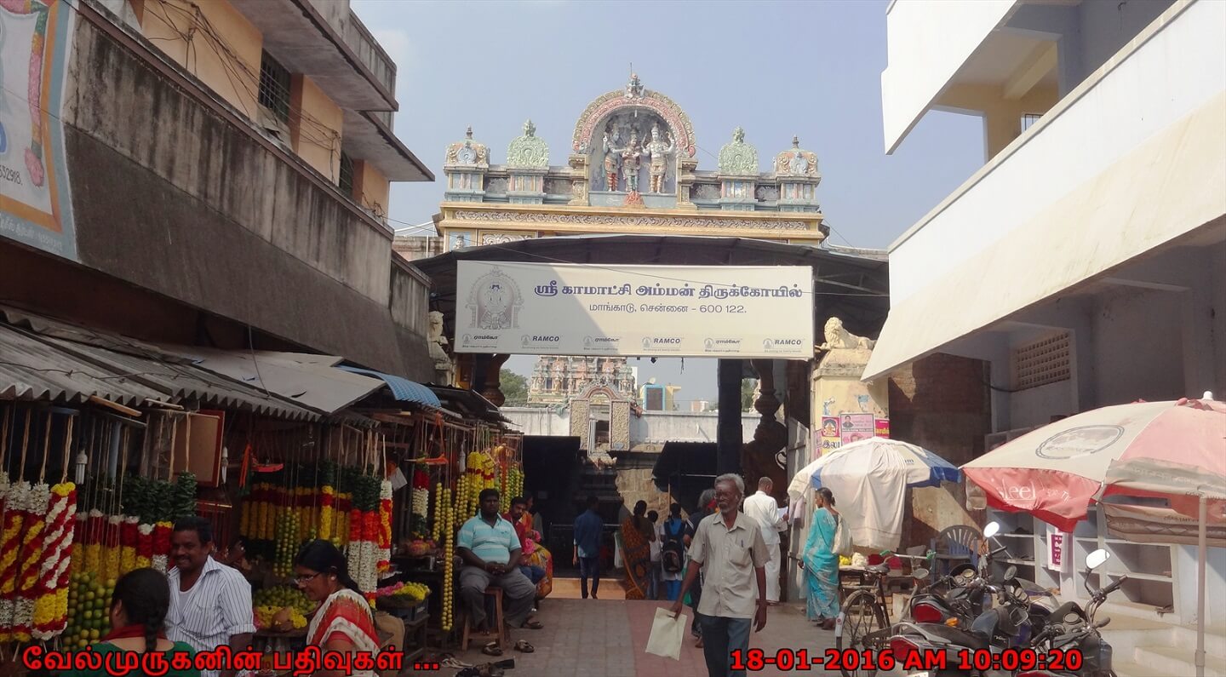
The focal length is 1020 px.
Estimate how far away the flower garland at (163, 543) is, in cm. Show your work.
Edges: (163, 521), (160, 571)
Actual size ~ 25.1 cm
Size in pixels = sqrt((163 - 160)**2 + (571 - 521)**2) = 50 px
Depth = focal length * actual size / size in pixels = 1020 * 25.1 / 50 = 512.0 cm
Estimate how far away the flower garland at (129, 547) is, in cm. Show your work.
Edges: (130, 517), (125, 573)
Actual size ~ 27.6 cm
Size in pixels = sqrt((130 - 125)**2 + (573 - 517)**2) = 56 px
Depth = focal length * actual size / size in pixels = 1020 * 27.6 / 56 = 502.7 cm
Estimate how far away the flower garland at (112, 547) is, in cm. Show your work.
Edges: (113, 515), (113, 578)
Actual size ~ 30.8 cm
Size in pixels = 578 - 515 = 63 px
Depth = focal length * actual size / size in pixels = 1020 * 30.8 / 63 = 498.7 cm
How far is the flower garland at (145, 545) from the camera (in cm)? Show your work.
Edges: (145, 523), (143, 567)
Actual size ~ 21.6 cm
Size in pixels = sqrt((145 - 143)**2 + (567 - 523)**2) = 44 px
Depth = focal length * actual size / size in pixels = 1020 * 21.6 / 44 = 500.7 cm
